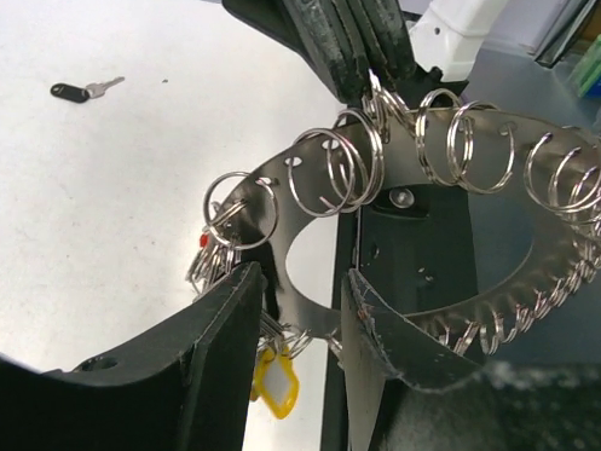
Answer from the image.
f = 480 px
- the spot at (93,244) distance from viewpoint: 487 mm
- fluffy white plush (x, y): Not in this picture
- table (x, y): (29,203)
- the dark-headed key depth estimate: 595 mm
